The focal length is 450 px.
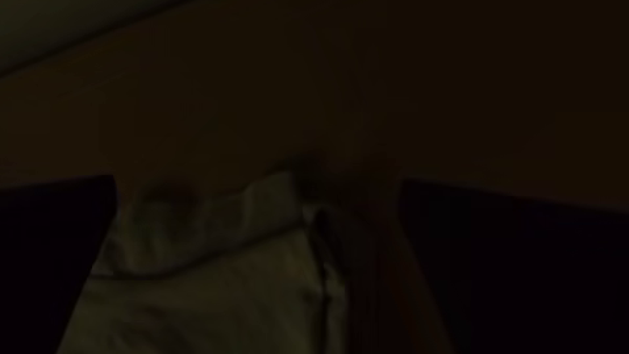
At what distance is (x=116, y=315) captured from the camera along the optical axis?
1.195 feet

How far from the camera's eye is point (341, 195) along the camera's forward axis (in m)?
0.349

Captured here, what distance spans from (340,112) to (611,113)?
0.227 m

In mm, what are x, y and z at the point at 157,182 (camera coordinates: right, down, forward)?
(-139, 8, 389)

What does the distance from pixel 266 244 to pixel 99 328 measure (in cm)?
18.3

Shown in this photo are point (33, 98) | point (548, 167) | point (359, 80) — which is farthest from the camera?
point (33, 98)

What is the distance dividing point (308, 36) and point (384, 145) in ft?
0.396

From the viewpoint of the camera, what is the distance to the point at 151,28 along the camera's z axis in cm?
43.0

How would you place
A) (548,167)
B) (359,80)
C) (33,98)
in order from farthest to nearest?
(33,98), (359,80), (548,167)

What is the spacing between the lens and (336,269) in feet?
1.030

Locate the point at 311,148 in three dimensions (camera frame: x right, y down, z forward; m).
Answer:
(-0.003, -0.023, 0.362)

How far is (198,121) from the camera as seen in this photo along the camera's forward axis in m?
0.392

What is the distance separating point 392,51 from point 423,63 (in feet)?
0.091

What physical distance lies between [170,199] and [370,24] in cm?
23.1

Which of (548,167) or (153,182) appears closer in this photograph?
(548,167)

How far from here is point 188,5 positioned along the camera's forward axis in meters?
0.424

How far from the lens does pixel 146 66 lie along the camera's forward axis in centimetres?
42.0

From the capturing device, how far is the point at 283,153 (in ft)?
1.204

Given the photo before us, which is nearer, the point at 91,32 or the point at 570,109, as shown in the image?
the point at 570,109

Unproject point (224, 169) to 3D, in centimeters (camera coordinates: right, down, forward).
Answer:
(-7.5, -0.6, 37.6)

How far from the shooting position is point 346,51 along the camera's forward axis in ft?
1.221

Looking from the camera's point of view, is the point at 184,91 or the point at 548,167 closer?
the point at 548,167

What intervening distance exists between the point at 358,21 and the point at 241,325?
0.888 ft
